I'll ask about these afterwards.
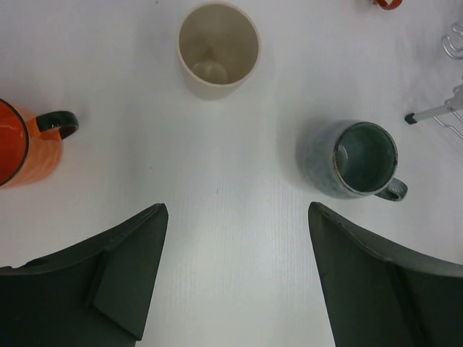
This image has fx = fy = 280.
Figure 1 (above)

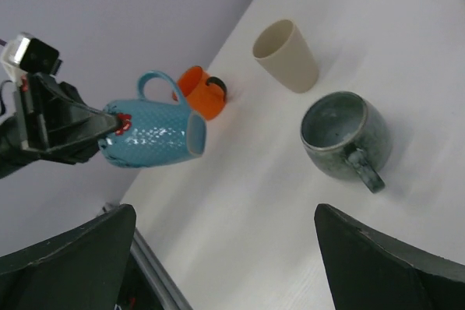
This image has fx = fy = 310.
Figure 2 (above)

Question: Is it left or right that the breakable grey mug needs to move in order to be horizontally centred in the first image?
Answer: Left

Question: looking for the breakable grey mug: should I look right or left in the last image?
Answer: Right

